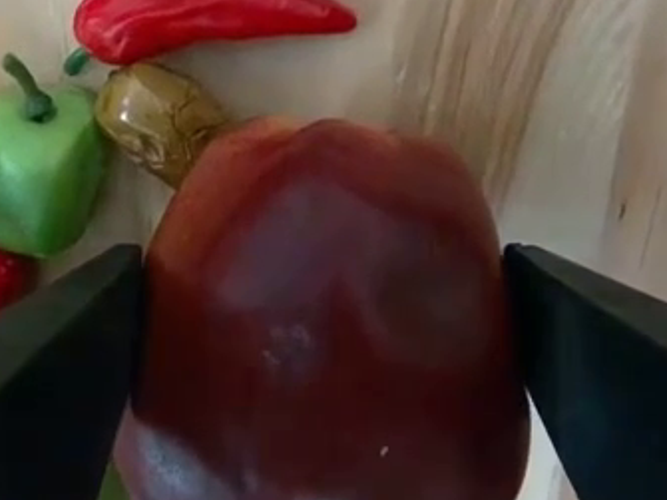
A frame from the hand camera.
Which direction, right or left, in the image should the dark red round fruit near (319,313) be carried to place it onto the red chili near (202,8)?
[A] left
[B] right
[A]
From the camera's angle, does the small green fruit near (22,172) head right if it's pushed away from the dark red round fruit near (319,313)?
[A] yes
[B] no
[B]
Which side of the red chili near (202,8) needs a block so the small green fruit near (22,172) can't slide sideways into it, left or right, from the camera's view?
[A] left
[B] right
[A]
